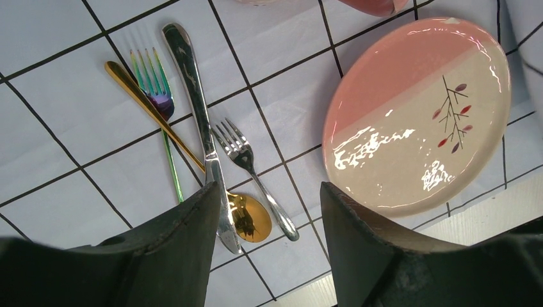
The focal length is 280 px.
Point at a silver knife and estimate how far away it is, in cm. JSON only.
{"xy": [174, 33], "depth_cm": 21.2}
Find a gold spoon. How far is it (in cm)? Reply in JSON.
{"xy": [250, 213], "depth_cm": 28.7}
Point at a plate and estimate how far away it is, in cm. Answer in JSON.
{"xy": [417, 115], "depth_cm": 27.8}
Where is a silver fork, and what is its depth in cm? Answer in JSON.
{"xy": [238, 149], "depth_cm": 25.9}
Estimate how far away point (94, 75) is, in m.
0.21
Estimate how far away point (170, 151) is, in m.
0.25
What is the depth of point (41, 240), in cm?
25.5
